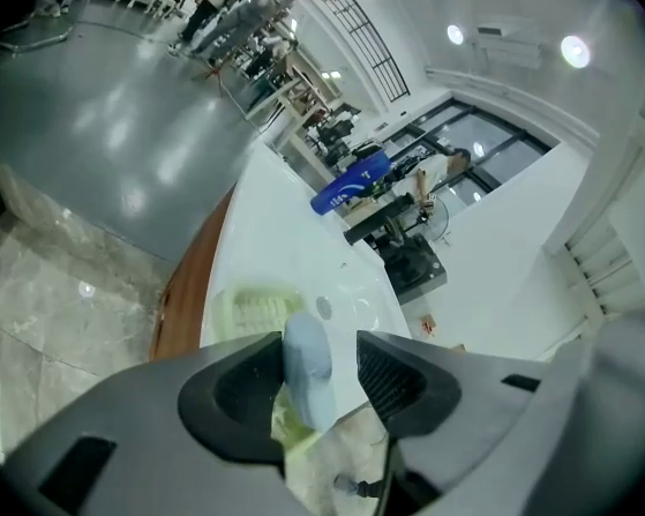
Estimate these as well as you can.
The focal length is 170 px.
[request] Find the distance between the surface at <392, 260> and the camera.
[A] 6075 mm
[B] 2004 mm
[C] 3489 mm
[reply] [B] 2004 mm
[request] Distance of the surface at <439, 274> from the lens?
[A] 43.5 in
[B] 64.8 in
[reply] [B] 64.8 in
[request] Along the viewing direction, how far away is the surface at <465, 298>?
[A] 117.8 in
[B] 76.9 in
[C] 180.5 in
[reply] [B] 76.9 in
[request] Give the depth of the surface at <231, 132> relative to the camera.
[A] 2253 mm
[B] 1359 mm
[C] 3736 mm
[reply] [B] 1359 mm
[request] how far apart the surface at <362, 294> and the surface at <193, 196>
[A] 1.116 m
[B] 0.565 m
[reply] [A] 1.116 m
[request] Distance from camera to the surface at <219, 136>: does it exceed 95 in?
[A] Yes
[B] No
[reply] [B] No
